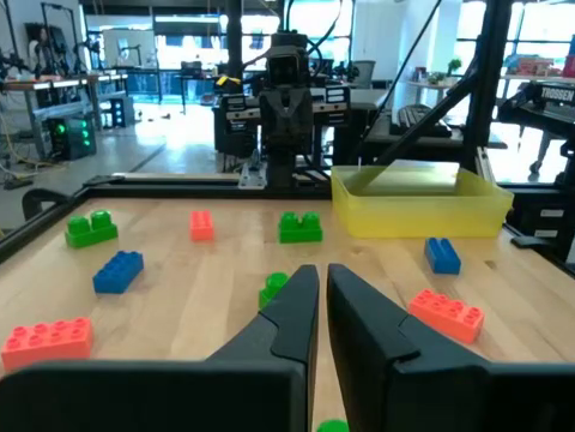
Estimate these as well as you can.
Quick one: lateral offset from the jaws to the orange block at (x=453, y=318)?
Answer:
0.150 m to the right
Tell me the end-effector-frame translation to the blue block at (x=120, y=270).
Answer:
0.199 m to the left, 0.150 m down, 0.297 m forward
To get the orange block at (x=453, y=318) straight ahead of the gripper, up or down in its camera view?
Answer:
down
